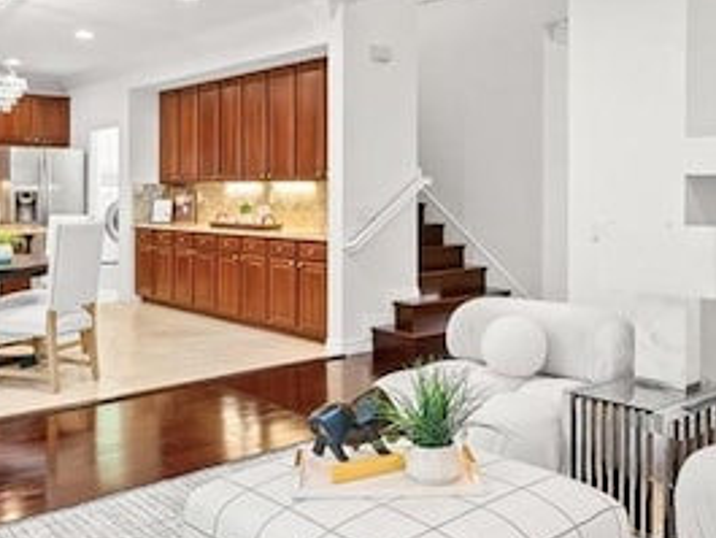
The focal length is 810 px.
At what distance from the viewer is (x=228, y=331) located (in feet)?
24.1

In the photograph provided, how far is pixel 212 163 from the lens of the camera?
822 cm

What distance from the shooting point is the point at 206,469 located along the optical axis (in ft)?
12.6

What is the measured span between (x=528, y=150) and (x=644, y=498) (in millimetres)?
4598

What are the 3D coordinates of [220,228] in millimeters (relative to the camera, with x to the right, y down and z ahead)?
(-1383, -424, 7945)

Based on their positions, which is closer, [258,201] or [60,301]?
[60,301]

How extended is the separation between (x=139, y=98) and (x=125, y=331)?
3.09 m

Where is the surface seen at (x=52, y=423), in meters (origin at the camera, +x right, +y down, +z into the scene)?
(-1.70, 0.84, 4.47)

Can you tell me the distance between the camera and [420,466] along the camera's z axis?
7.83ft

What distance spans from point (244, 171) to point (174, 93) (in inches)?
66.0

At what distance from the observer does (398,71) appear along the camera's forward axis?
6709 millimetres

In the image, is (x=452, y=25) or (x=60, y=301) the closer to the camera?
(x=60, y=301)

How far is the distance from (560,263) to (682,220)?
3.06 m

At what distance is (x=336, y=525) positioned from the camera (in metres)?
2.15

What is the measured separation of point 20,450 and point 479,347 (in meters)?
2.33

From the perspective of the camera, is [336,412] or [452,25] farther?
[452,25]

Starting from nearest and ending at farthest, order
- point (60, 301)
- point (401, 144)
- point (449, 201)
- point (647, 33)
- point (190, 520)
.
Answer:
point (190, 520)
point (647, 33)
point (60, 301)
point (401, 144)
point (449, 201)

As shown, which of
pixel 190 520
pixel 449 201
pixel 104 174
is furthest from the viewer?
pixel 104 174

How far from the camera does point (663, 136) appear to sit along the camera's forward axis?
4.17 meters

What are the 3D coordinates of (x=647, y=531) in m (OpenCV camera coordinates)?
(1.08, 0.97, 3.22)

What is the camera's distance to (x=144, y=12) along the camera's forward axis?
6401mm

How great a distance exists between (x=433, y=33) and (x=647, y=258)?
17.7ft

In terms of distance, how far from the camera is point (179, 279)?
8.46 meters
